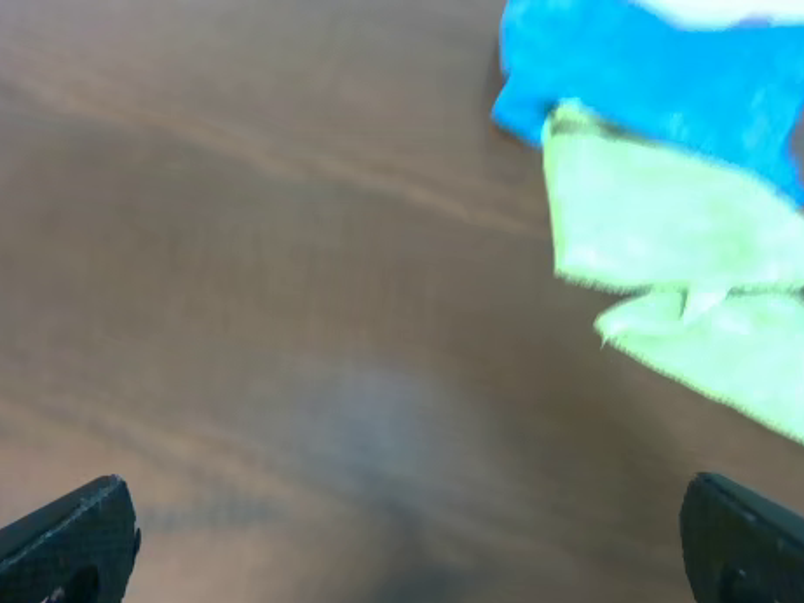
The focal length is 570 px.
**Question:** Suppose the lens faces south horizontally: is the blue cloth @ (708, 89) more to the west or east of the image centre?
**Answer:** West.

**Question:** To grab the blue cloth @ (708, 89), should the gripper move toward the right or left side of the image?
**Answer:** Right.

